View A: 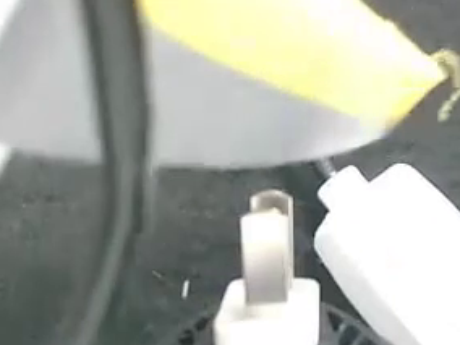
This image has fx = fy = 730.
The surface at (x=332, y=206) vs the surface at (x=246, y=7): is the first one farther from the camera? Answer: yes
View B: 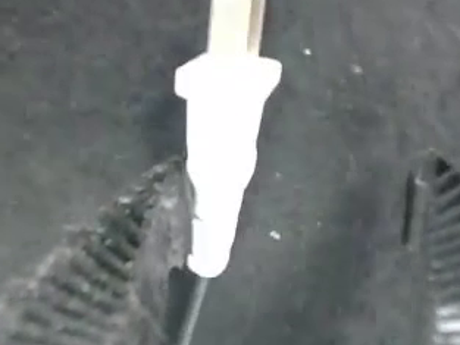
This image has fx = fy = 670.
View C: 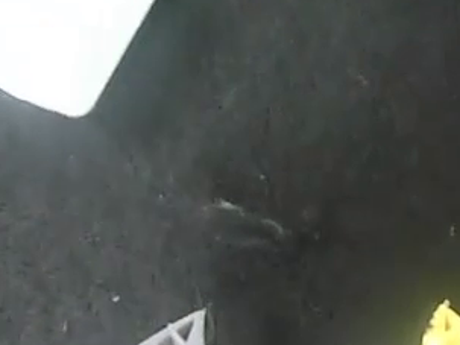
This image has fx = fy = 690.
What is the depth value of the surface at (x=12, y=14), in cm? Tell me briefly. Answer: 11.8 cm or so.
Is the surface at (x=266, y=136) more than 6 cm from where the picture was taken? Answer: yes
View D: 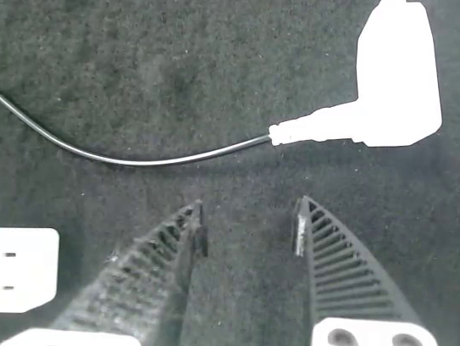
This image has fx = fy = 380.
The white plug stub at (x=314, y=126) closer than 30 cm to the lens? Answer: yes
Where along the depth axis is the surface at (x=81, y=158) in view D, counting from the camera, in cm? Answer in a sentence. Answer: The depth is 16.4 cm.
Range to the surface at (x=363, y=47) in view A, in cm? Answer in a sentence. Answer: I'd say 9.3 cm.
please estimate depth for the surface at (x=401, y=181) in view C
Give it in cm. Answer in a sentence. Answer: The surface at (x=401, y=181) in view C sits about 13.3 cm away.
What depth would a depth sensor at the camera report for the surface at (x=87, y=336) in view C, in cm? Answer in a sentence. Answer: I'd say 13.6 cm.
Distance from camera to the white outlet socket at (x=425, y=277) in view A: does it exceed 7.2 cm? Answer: yes
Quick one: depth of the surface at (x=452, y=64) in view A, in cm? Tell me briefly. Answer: 20.2 cm, roughly.
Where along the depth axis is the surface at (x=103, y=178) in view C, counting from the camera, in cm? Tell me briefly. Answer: Approximately 13.7 cm.
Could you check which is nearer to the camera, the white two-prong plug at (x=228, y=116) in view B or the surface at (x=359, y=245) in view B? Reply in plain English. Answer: Should be the white two-prong plug at (x=228, y=116) in view B.
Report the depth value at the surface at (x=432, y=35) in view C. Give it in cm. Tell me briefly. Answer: Estimated at 13.3 cm.
